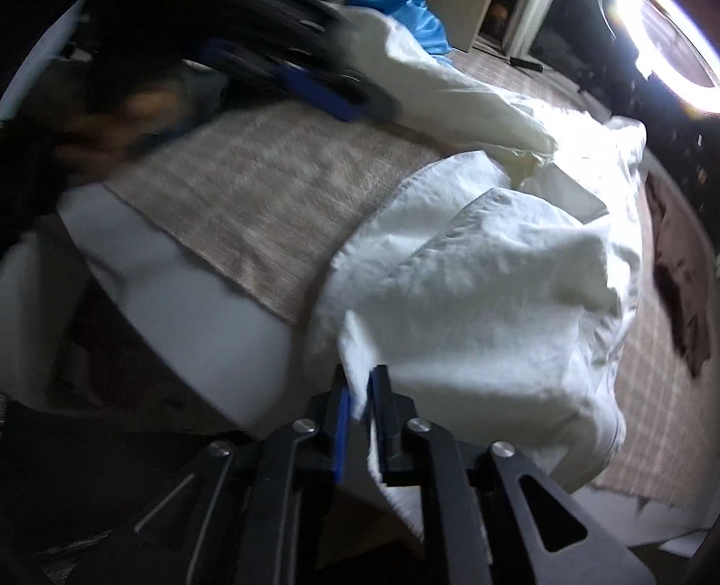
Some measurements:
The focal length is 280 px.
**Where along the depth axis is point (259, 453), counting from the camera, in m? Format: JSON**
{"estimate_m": 0.068}

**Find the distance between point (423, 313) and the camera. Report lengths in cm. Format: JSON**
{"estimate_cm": 12.2}

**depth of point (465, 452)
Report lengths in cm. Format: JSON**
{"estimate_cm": 7.0}

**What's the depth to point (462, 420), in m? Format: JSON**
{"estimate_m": 0.106}

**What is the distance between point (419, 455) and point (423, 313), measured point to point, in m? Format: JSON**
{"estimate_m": 0.066}

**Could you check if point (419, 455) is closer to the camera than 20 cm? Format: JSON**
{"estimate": true}

